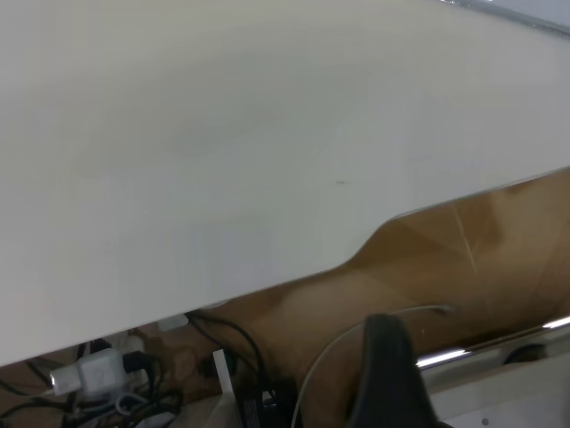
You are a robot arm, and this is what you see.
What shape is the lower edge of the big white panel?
It is mostly straight and slanted, with a curved step partway along.
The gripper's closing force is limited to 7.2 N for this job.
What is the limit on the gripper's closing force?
The closing force is limited to 7.2 N.
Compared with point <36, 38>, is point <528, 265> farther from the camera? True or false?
True.
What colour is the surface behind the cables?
Brown.
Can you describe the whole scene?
A large, plain white panel fills the upper part of the view, with a brown surface showing below it. Along the bottom are tangled dark cables, a white plug-like block and a pale, thin cord. A blurry dark shape is close to the camera at the bottom, and there is a shiny metallic edge at the lower right.
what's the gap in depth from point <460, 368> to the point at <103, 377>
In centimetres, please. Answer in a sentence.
The point at <103, 377> sits 19.2 cm further back.
